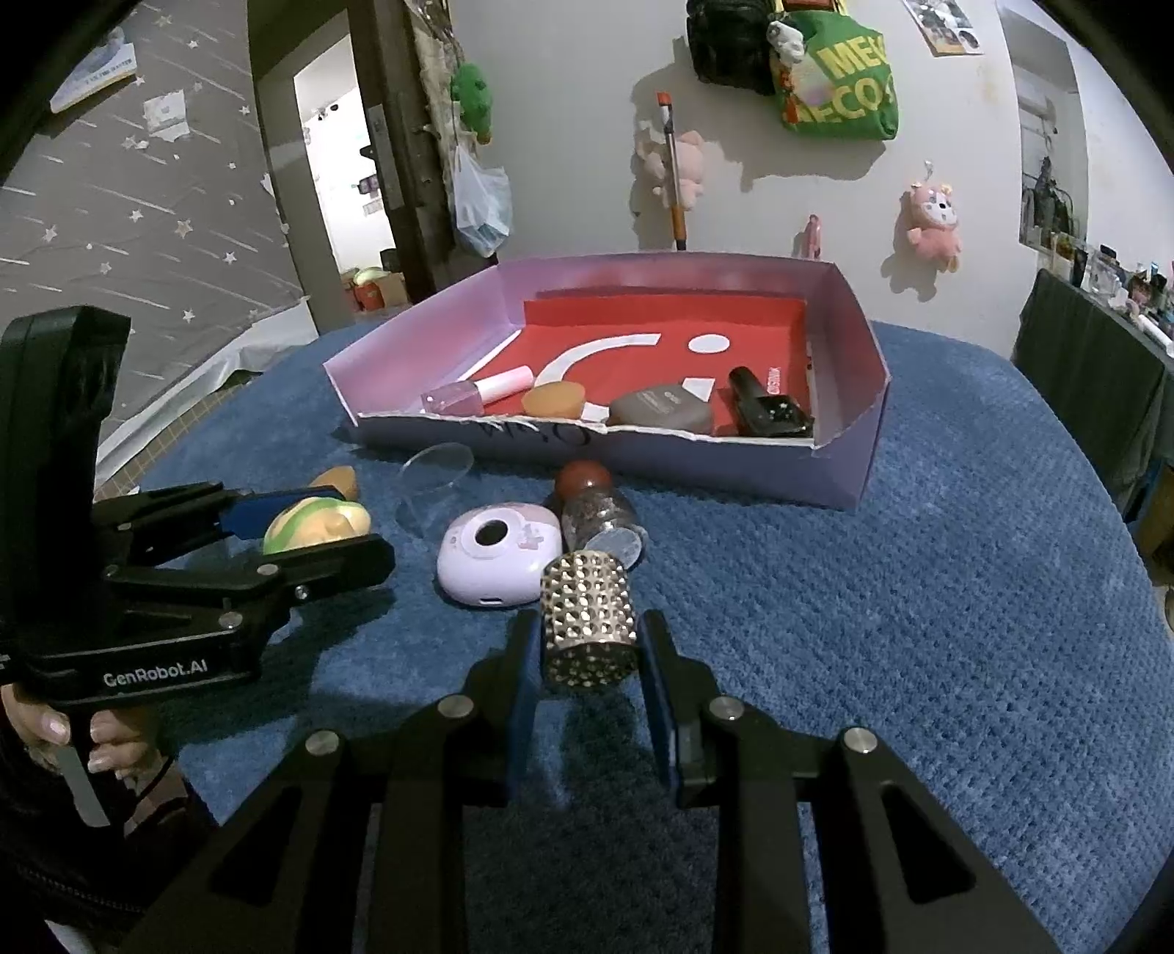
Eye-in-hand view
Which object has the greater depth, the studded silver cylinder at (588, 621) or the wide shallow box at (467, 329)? The wide shallow box
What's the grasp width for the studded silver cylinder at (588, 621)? 24 millimetres
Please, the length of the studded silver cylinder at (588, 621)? 38 millimetres
